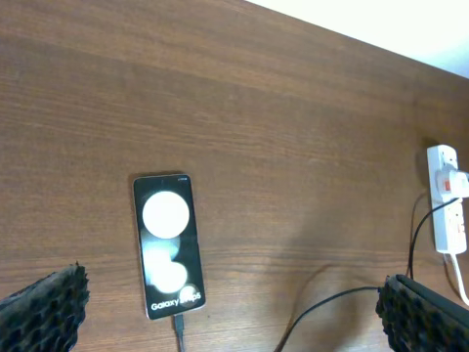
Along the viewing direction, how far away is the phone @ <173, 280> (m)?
0.38
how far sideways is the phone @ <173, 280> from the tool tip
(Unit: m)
left 0.08
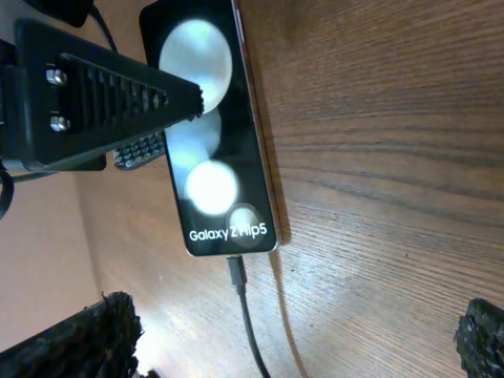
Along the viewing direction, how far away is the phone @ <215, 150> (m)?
0.22
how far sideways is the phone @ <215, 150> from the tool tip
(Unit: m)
left 0.06
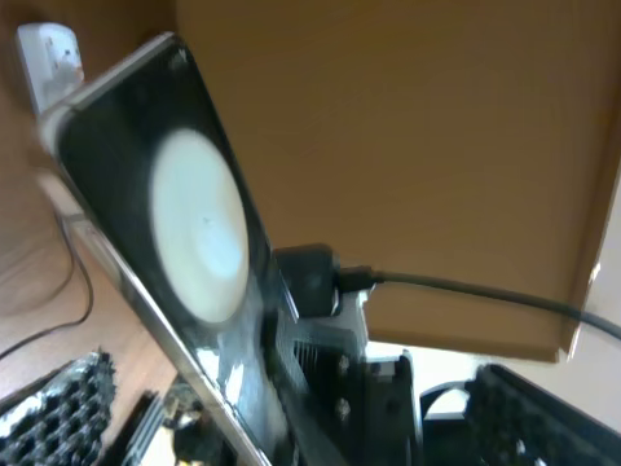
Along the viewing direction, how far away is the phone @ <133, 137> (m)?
0.09
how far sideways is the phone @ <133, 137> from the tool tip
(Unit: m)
left 0.03
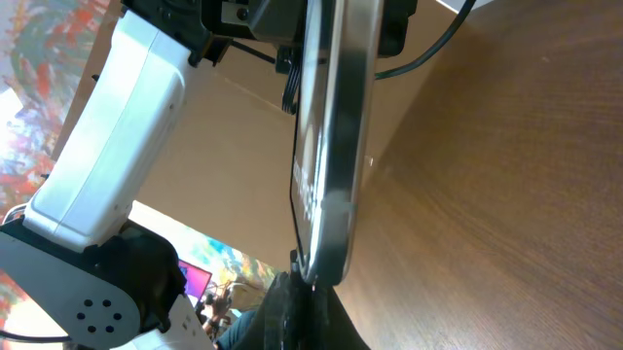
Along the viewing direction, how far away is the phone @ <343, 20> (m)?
0.05
